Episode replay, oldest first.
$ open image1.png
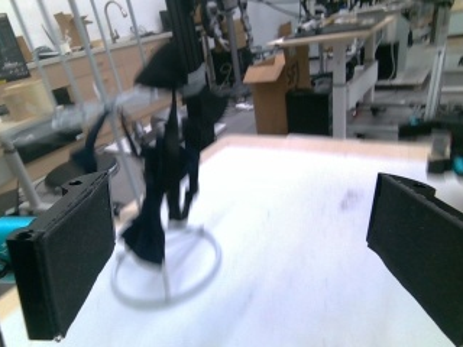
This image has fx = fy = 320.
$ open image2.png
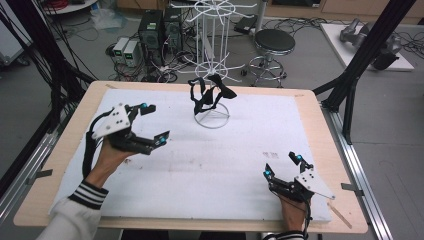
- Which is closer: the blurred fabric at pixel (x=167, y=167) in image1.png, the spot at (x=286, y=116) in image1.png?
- Looks like the blurred fabric at pixel (x=167, y=167) in image1.png.
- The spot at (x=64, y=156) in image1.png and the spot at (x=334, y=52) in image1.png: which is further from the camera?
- The spot at (x=64, y=156) in image1.png is more distant.
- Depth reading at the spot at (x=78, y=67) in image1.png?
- Close to 8.3 ft.
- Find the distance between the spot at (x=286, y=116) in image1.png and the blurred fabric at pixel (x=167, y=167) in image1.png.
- roughly 7.0 ft
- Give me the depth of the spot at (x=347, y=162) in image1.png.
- 1.8 ft.
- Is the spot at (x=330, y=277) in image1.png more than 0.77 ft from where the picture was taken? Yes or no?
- yes
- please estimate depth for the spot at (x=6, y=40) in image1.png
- About 5.0 ft from the camera.
